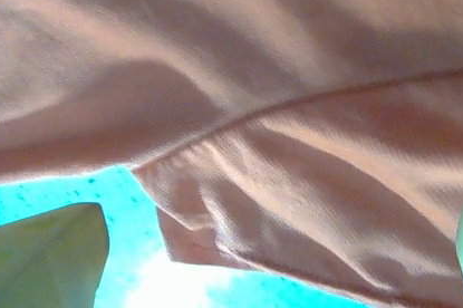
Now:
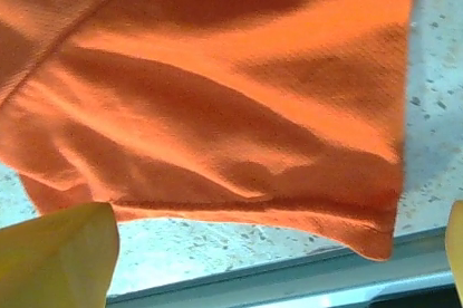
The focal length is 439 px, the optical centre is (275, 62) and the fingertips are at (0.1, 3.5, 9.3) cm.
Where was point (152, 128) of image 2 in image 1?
[308, 209]
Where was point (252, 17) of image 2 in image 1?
out of view
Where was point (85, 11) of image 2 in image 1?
[282, 99]
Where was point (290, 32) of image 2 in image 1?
out of view
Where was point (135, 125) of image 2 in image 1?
[292, 202]
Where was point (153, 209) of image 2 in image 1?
[274, 269]
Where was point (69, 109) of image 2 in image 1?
[231, 172]
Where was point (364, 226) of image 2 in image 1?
out of view
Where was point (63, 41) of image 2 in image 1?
[250, 119]
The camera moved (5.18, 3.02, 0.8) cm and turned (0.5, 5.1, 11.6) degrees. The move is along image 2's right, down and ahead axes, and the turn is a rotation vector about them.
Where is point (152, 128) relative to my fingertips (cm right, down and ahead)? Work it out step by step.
In image 1: (308, 209)
Lens distortion: small
With the camera's turn undone = (308, 209) rotated by (-0.5, -5.1, -11.6) degrees = (298, 207)
Disparity in x = 298 - 152 = 146 px
Pixels from centre = 298 - 275 = 23 px
Depth = (focal length * move right - pixels from centre * move ahead) / disparity = (439 * 5.18 - 23 * 0.8) / 146 = (2274.02 - 18.4) / 146 = 2255.62 / 146 = 15.4 cm
Right of the camera = (x - centre x) * depth / focal length = (152 - 275) * 15.4 / 439 = -4.3 cm
Down from the camera = (y - centre y) * depth / focal length = (128 - 62) * 15.4 / 439 = 2.3 cm
From the fingertips = (right, down, depth) - fingertips = (-4.3, 2.3, 15.4) - (0.1, 3.5, 9.3) = (-4.4, -1.2, 6.1) cm
If I closed now, would that point be between the fingertips? no
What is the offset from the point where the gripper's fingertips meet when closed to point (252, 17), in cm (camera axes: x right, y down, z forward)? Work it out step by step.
In image 1: out of view, so can't triangulate
Depth: about 12.2 cm
Right of the camera = (x - centre x) * depth / focal length = (252 - 275) * 12.2 / 439 = -0.6 cm
Down from the camera = (y - centre y) * depth / focal length = (17 - 62) * 12.2 / 439 = -1.3 cm
From the fingertips = (right, down, depth) - fingertips = (-0.6, -1.3, 12.2) - (0.1, 3.5, 9.3) = (-0.7, -4.8, 2.9) cm
If I closed now, would that point be between the fingertips? no
